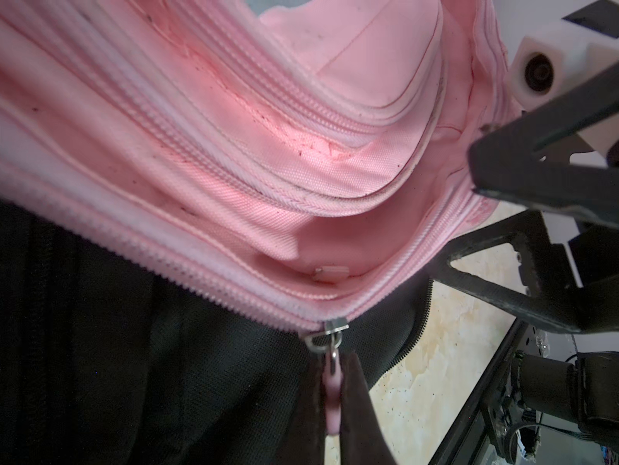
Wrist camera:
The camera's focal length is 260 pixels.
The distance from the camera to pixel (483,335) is 33.2 centimeters.
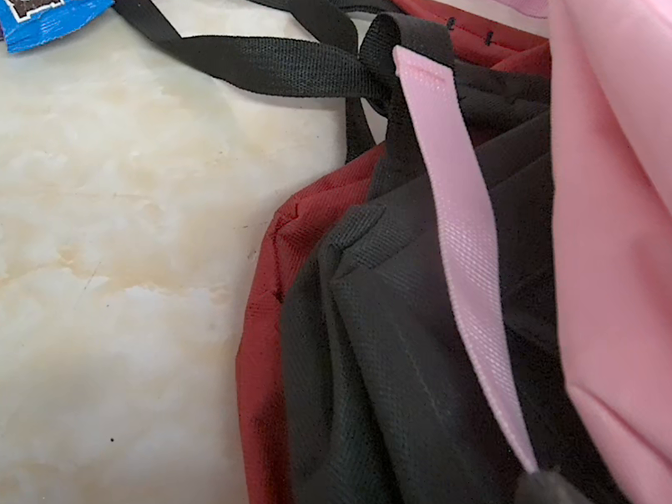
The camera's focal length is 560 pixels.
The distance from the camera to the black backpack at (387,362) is 13.2 centimeters.
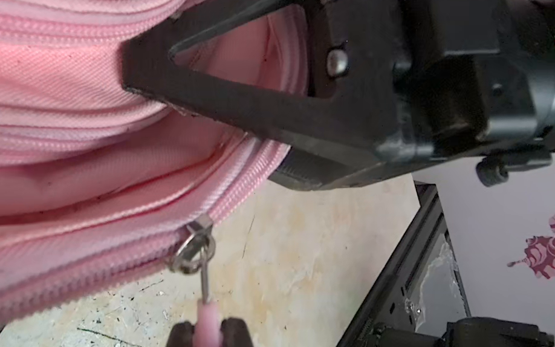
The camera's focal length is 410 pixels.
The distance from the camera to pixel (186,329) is 9.1 centimeters.
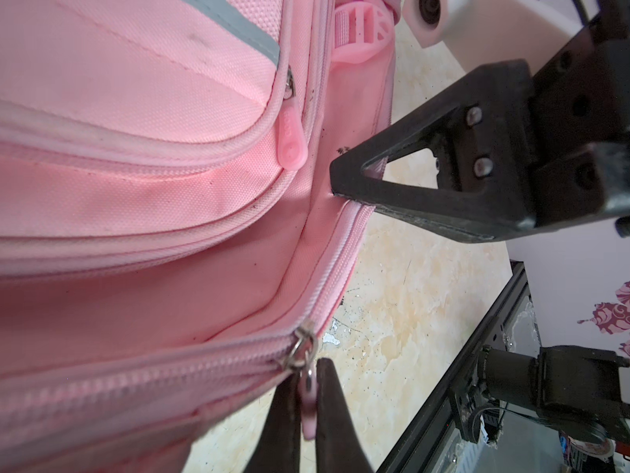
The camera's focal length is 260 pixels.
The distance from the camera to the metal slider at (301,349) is 9.2 centimeters.
